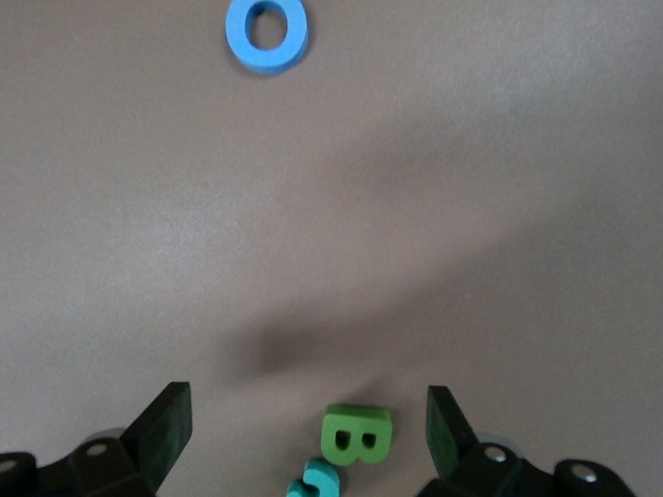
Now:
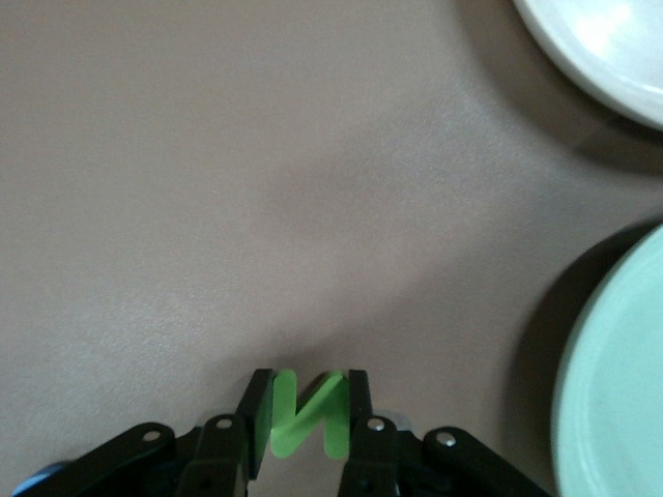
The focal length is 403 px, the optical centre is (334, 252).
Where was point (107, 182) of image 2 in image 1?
out of view
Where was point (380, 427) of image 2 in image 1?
on the gripper
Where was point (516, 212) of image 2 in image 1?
out of view
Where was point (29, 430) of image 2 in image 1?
out of view
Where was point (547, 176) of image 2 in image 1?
out of view
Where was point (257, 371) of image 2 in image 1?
on the gripper
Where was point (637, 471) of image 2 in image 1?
out of view
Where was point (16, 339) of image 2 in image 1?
out of view
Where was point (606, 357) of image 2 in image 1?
out of view
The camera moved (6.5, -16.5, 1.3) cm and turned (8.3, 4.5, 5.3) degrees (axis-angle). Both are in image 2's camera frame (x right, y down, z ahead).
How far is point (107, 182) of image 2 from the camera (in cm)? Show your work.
Match in image 1: out of view, so can't triangulate
Estimated depth ≈ 16.4 cm
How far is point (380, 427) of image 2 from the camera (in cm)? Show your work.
Match in image 1: it moves with the camera, so can't triangulate
Estimated depth ≈ 11.6 cm
